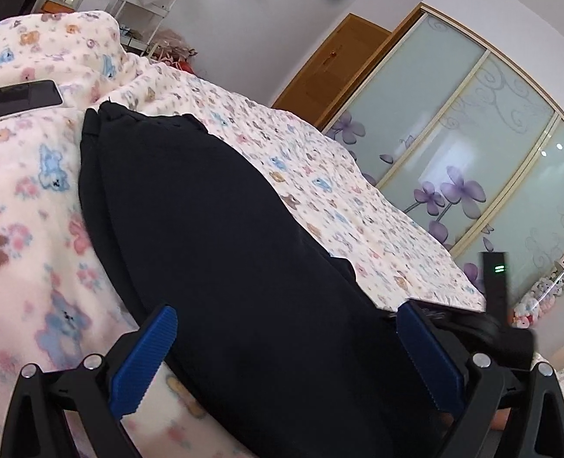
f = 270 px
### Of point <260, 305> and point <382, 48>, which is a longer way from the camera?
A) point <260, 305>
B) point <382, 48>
B) point <382, 48>

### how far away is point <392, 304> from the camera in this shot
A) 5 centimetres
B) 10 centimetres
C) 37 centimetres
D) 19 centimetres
C) 37 centimetres

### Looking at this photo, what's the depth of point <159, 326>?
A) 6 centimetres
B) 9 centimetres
B) 9 centimetres

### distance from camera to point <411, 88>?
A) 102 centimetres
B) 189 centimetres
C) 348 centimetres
B) 189 centimetres

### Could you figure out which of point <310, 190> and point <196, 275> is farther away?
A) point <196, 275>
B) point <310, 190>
B) point <310, 190>

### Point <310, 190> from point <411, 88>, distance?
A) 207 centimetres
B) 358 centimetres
A) 207 centimetres

